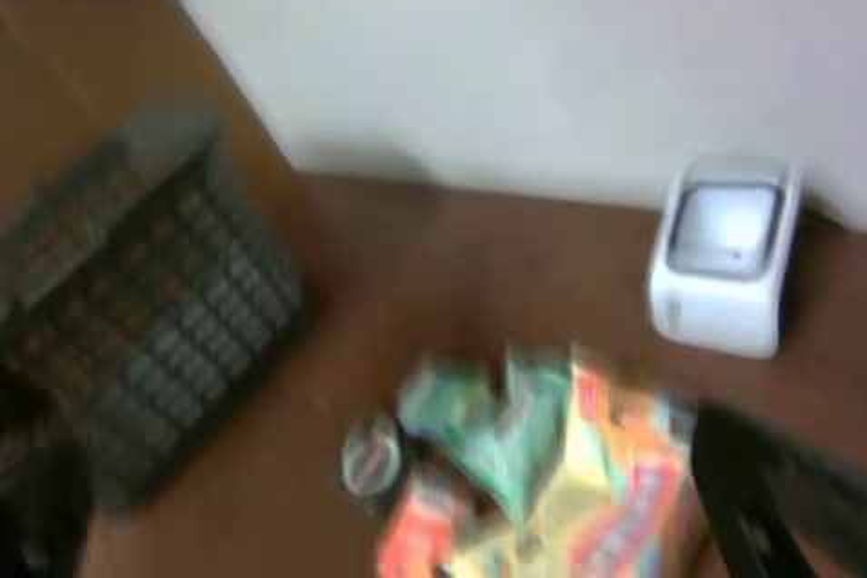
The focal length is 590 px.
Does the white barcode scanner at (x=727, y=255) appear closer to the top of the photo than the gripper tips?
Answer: Yes
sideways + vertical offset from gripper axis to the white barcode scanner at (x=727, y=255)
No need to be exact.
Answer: 27 centimetres to the right / 12 centimetres down
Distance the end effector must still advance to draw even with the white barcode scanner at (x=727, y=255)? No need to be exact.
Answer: Around 33 centimetres
